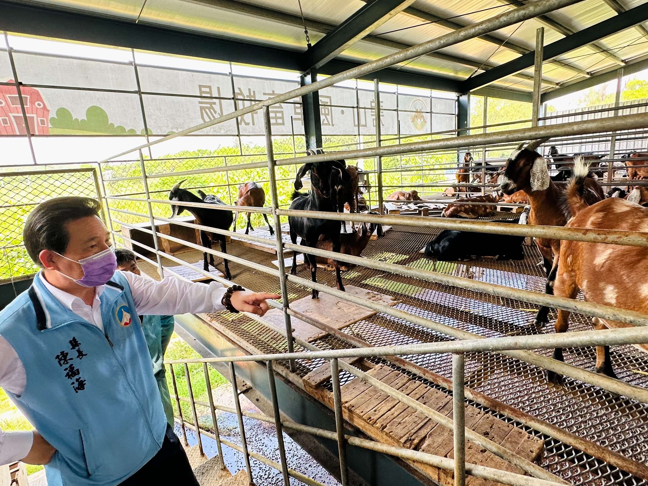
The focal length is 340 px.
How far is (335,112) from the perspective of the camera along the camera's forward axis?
478 inches

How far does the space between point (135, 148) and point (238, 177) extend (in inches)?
471

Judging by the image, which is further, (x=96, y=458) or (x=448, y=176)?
(x=448, y=176)

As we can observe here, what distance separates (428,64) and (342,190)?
12.3 metres

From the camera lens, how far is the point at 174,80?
8.77 metres

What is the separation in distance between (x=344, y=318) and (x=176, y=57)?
8.65 m

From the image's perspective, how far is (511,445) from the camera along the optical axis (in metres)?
1.57

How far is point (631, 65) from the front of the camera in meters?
17.4

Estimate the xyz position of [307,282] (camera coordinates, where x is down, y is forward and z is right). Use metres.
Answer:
(0.25, 2.09, -0.10)

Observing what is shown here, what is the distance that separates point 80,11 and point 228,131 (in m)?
3.89

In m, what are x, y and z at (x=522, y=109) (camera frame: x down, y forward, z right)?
(-9.15, 24.52, 13.69)

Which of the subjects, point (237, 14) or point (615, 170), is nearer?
point (615, 170)

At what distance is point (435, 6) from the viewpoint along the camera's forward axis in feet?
29.2

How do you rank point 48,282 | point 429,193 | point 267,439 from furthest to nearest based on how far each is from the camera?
1. point 429,193
2. point 267,439
3. point 48,282

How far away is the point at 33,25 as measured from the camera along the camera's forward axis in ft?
20.7

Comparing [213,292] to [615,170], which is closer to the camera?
[213,292]

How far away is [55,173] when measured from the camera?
22.2 ft

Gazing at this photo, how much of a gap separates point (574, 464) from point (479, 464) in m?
0.51

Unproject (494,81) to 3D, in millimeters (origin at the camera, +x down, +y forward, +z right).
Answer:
(-7028, 15577, 7459)

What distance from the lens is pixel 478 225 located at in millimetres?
1246

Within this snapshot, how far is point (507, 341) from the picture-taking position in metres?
0.83

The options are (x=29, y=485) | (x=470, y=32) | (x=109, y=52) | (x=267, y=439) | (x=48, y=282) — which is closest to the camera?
(x=470, y=32)

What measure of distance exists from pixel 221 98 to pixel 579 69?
18173 millimetres
